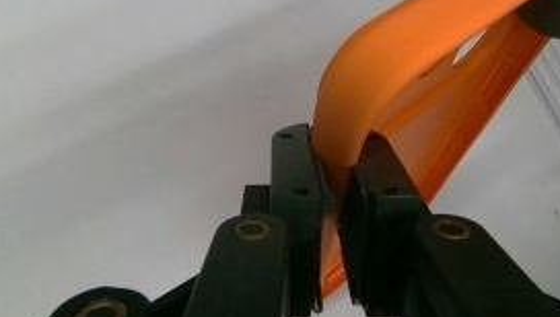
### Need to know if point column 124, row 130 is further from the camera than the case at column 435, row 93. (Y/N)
Y

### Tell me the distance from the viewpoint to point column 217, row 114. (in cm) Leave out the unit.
22.4

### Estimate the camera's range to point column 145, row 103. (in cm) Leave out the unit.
21.7

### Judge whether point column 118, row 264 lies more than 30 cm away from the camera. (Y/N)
N

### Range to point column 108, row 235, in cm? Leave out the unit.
20.3

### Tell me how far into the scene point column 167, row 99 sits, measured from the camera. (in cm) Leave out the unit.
22.0

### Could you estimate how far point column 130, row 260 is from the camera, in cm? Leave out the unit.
20.3

